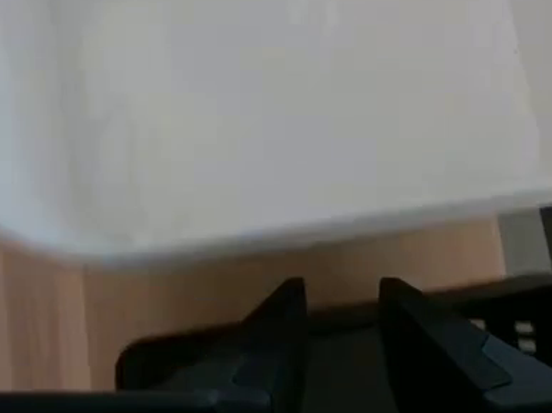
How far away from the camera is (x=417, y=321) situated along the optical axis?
81 millimetres

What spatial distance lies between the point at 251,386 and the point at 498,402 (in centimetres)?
3.1

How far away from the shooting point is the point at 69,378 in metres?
0.308

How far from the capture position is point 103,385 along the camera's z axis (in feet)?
1.022

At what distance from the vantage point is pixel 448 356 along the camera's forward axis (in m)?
0.068

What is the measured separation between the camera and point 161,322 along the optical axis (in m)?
0.189

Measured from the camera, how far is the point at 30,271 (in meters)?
0.314

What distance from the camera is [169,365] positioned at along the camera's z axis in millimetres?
160

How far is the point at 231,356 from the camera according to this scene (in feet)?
0.222

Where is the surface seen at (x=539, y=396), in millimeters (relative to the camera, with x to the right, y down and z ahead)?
(32, 23, 54)

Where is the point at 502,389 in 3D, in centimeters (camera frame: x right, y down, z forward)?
(2.9, 2.4, 5.7)

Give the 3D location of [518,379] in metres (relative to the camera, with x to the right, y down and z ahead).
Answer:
(0.033, 0.023, 0.059)

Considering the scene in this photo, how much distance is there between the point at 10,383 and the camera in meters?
0.300
